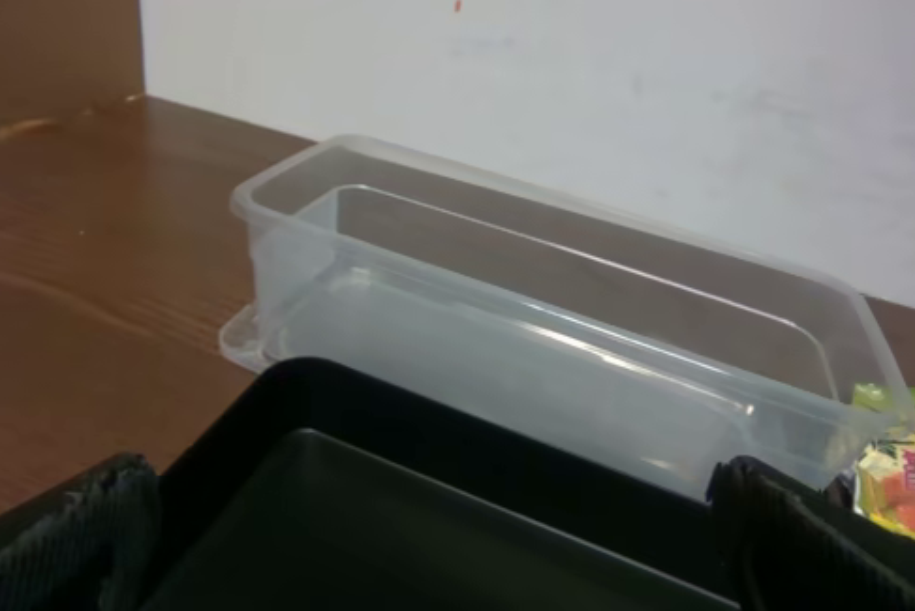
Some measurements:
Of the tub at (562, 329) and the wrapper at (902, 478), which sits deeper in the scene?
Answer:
The wrapper.
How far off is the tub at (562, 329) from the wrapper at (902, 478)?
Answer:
~23.4 cm.
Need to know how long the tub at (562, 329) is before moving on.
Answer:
~28.8 cm.
